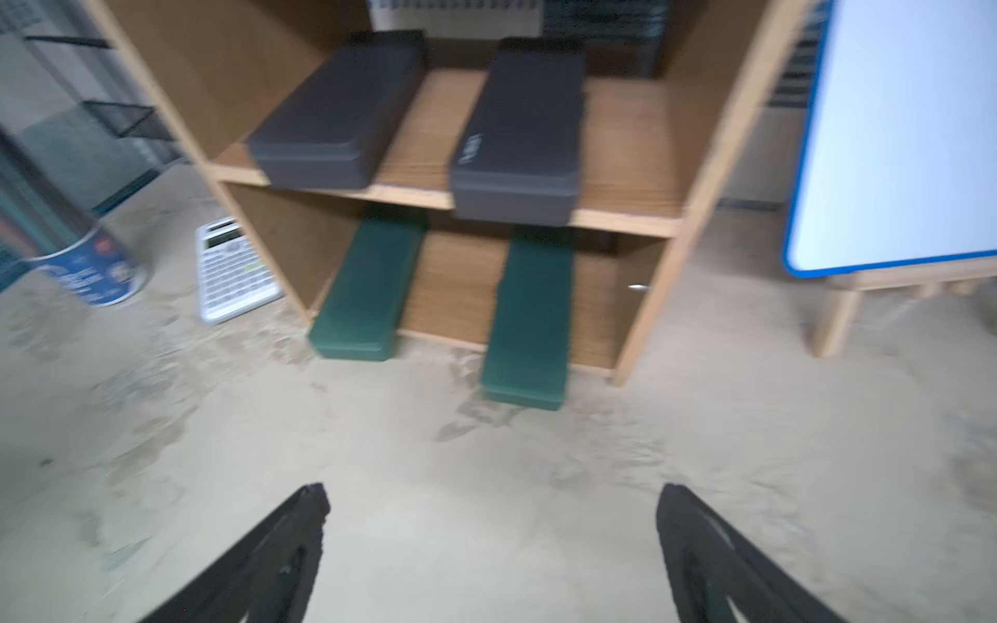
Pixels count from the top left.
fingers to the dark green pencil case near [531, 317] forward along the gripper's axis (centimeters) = 22
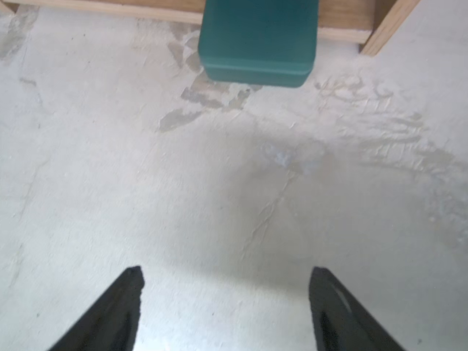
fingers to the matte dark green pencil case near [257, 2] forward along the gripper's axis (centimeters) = 11
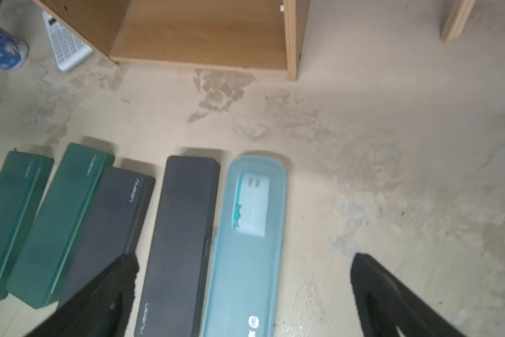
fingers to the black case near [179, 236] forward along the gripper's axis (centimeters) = 13
